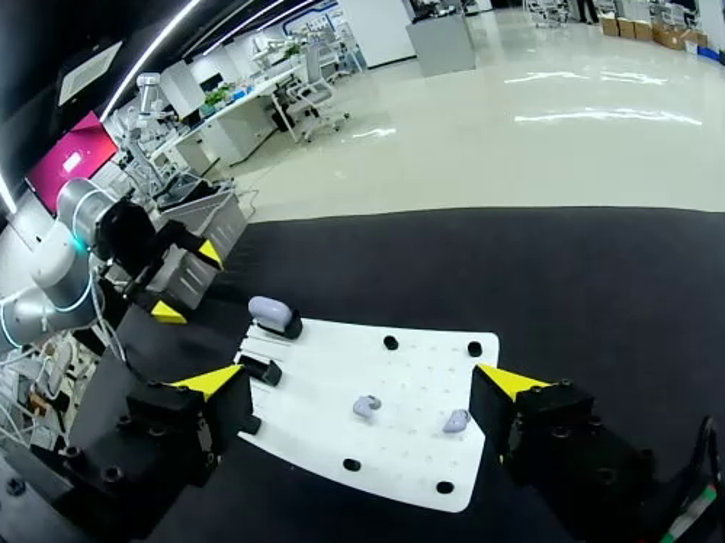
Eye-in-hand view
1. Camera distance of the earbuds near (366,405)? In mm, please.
248 mm
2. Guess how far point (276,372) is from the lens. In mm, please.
303 mm
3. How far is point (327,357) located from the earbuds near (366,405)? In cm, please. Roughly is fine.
8 cm
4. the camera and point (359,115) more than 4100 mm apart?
no
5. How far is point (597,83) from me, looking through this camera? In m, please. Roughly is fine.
1.93 m
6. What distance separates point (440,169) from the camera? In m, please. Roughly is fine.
1.85 m
